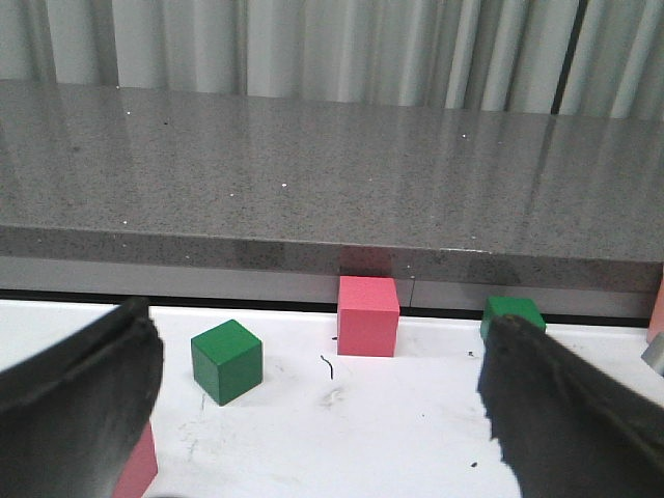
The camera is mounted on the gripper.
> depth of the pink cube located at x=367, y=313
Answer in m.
Estimated at 0.506m.
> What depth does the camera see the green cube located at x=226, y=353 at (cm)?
Roughly 45.5cm.
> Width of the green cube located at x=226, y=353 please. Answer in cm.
About 7.4cm.
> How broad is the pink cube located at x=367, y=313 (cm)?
Around 6.0cm across.
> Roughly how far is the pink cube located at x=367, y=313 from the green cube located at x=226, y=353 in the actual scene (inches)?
Estimated: 5.6in.
